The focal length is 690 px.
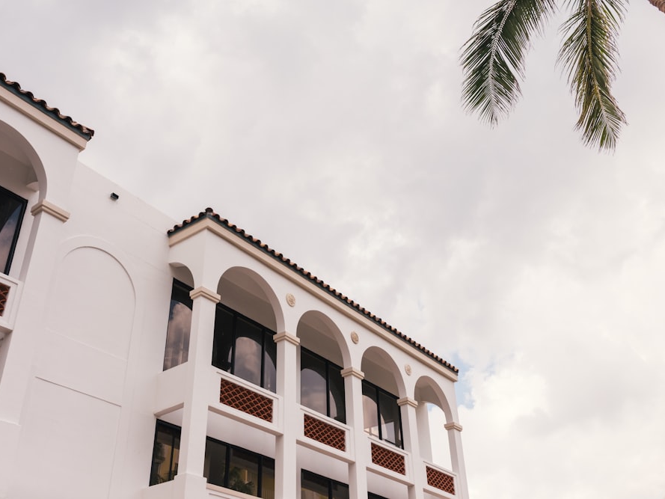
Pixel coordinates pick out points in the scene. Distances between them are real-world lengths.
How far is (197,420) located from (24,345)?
3.09 m

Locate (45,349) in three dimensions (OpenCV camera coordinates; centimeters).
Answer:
(-444, 154, 1054)

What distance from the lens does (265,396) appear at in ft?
42.3

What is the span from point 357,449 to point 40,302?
24.6 feet

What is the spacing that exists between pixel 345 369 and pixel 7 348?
7.89m

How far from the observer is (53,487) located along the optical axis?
32.4 feet

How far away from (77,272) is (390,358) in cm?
823

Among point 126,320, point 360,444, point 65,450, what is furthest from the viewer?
point 360,444

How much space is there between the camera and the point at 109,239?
12324 millimetres

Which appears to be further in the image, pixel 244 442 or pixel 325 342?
pixel 325 342

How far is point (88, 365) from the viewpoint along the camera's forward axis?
1111cm

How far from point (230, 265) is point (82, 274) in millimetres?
2806

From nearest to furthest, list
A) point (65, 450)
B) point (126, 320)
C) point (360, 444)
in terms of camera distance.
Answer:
point (65, 450) → point (126, 320) → point (360, 444)

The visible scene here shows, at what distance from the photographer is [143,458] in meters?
11.3

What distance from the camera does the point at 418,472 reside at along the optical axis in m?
16.0

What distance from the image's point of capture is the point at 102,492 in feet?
34.5

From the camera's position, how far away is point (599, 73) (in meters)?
11.4

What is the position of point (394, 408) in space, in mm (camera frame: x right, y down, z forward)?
(1678, 4313, 18574)

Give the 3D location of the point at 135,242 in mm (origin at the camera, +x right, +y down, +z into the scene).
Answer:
(-3701, -126, 12837)

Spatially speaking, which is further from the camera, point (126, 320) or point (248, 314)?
point (248, 314)

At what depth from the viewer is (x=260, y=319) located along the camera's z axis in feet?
50.1

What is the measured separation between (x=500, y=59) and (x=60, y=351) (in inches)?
347

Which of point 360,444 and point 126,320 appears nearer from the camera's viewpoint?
point 126,320
